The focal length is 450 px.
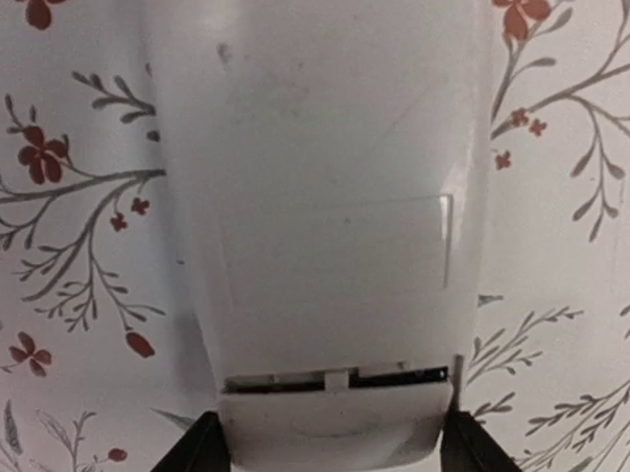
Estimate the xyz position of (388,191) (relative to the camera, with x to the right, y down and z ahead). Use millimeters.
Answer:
(11, -7, 69)

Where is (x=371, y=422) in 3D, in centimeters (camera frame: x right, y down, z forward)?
(1.2, 4.0, 9.0)

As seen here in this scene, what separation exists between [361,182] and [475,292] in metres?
0.034

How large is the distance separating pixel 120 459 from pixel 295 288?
0.097 m

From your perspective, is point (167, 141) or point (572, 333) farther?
point (572, 333)

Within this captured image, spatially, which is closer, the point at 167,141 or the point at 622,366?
the point at 167,141

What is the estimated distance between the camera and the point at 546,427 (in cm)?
12.3

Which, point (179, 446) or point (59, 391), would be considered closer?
point (179, 446)

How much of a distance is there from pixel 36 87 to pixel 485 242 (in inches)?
4.02

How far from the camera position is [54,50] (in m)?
0.074

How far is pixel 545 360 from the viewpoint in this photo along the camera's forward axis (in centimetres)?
11.0

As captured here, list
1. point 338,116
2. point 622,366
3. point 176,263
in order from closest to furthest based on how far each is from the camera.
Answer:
1. point 338,116
2. point 176,263
3. point 622,366

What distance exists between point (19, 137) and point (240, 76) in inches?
2.26

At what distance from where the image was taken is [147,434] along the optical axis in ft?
0.382

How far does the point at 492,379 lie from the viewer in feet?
0.365

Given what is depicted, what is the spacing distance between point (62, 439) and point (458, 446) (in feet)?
0.386

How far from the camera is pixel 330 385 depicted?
0.086 metres

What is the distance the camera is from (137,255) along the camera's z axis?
9.3 centimetres

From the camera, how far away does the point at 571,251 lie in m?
0.096

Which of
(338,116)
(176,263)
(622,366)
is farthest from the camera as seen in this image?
(622,366)

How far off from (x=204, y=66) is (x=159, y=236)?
0.142ft

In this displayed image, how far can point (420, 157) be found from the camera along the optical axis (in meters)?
0.066

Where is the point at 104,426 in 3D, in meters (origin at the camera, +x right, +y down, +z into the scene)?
(-0.062, 0.057, 0.116)
